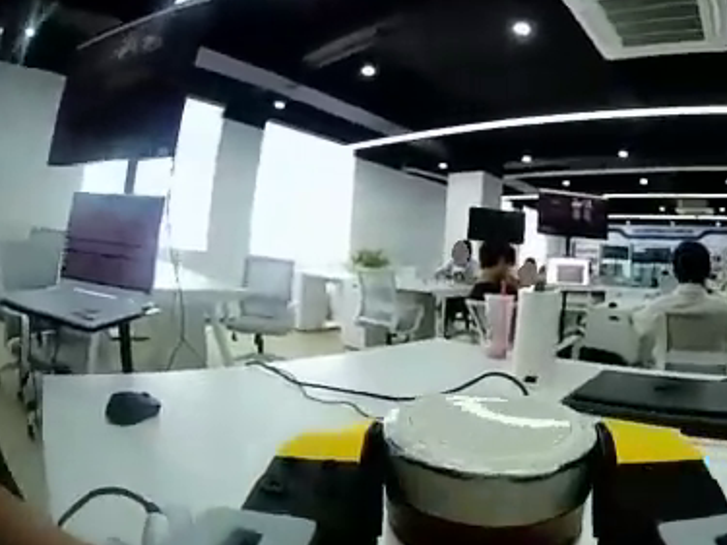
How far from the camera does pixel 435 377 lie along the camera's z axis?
2.961ft

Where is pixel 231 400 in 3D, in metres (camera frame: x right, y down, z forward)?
(-0.244, 0.223, 0.679)

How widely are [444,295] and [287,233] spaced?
2.594 metres

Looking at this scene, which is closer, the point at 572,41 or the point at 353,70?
the point at 572,41

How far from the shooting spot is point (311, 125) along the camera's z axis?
541.3 centimetres

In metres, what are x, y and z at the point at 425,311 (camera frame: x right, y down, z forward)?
(0.575, 0.363, 3.805)

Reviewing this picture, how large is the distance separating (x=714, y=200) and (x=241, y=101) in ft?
21.109

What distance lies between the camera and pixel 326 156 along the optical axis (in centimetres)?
582.5

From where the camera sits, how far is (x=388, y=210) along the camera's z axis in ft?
20.415

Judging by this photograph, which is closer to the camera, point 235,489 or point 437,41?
point 235,489

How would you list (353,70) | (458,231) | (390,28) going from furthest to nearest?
(458,231) → (353,70) → (390,28)

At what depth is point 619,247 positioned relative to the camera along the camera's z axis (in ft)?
15.377

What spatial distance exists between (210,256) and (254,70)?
2.077m

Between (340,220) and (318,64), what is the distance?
2.534m

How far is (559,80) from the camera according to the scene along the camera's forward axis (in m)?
3.249

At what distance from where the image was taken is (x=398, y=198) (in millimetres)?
6304

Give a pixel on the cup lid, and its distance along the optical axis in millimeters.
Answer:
[489, 460], 83 millimeters

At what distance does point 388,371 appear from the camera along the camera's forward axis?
3.114 ft
